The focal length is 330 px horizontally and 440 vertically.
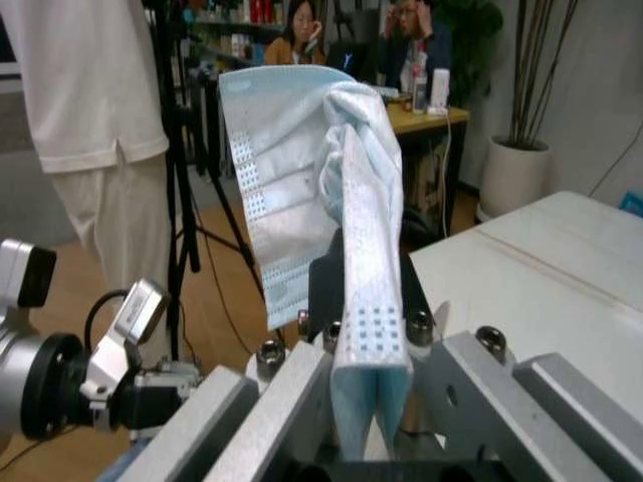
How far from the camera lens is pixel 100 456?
1208mm

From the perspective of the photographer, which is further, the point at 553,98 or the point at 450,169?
the point at 553,98

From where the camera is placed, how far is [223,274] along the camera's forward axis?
2.067m

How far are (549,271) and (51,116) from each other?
1.031 m

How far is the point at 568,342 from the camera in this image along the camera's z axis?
0.472 metres

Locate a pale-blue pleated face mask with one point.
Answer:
(322,192)

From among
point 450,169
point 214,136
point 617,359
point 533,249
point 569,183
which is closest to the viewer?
point 617,359

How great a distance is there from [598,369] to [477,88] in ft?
8.723

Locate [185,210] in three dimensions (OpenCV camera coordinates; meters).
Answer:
(-0.431, -0.082, 1.072)

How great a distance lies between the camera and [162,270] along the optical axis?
0.884m

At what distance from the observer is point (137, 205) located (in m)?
0.794

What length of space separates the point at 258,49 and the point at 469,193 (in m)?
2.062

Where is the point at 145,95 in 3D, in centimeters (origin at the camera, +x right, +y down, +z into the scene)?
(-39.7, -25.6, 75.3)

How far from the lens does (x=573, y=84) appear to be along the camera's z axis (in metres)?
2.129

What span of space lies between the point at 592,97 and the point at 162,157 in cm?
251.4

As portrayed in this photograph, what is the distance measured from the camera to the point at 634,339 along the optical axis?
0.475 meters

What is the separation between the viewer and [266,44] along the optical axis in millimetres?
2817

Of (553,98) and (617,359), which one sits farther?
(553,98)
